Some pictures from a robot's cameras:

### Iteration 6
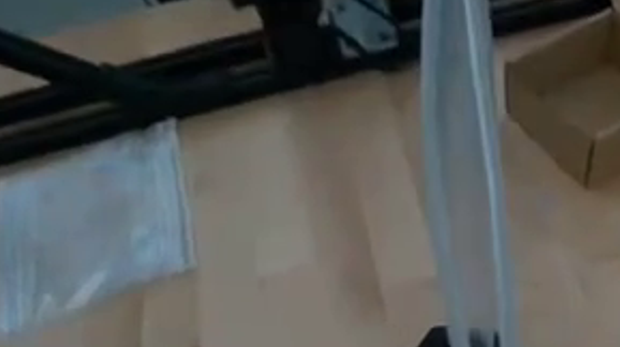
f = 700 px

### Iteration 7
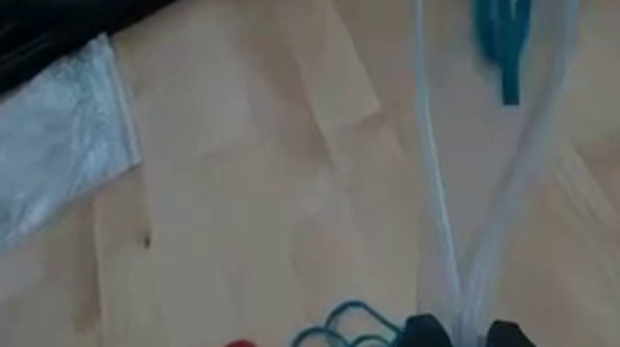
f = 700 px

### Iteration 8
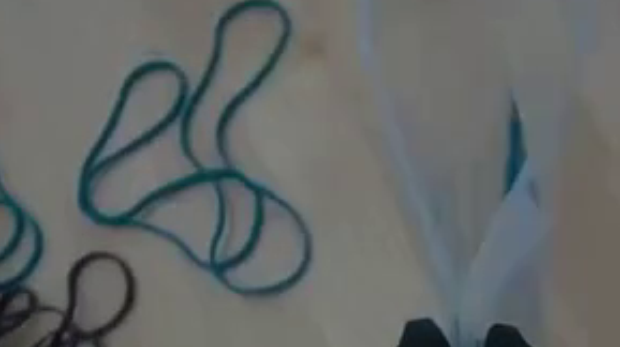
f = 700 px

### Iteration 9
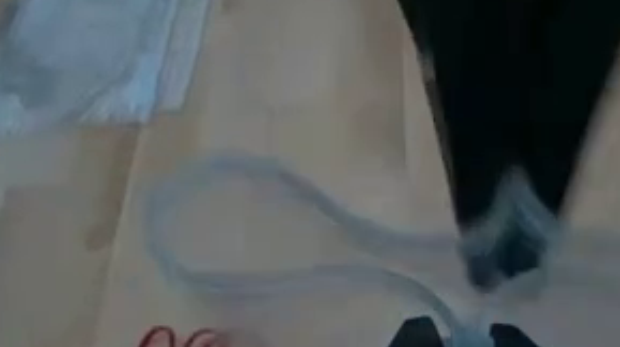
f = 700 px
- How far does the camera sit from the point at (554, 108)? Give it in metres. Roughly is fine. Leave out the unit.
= 0.10
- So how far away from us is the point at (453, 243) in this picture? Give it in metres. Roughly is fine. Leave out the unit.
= 0.36
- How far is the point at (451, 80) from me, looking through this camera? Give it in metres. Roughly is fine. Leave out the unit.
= 0.10
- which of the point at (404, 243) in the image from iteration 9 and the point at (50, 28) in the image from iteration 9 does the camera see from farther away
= point at (50, 28) in the image from iteration 9
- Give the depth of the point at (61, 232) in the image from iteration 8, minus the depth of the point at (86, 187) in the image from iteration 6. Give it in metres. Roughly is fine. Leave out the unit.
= -0.30
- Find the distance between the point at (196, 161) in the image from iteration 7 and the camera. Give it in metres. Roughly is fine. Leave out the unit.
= 0.49
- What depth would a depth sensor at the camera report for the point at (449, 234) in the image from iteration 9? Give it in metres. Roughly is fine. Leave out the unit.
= 0.36
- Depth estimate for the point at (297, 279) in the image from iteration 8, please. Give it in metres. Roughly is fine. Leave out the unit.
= 0.27
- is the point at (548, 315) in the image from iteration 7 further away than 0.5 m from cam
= Nope
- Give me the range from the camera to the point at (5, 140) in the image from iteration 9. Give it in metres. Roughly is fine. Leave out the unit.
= 0.50
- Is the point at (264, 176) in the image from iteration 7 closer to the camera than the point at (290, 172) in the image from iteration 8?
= Nope
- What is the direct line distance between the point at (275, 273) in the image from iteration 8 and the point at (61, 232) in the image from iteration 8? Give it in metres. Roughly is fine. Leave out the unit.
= 0.10
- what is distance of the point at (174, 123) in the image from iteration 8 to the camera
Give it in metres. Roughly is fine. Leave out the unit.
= 0.31
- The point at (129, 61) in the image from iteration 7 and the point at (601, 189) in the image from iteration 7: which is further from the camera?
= point at (129, 61) in the image from iteration 7
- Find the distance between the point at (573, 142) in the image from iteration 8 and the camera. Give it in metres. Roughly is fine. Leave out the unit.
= 0.27
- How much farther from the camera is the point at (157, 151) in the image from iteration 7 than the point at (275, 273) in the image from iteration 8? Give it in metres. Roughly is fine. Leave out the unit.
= 0.24
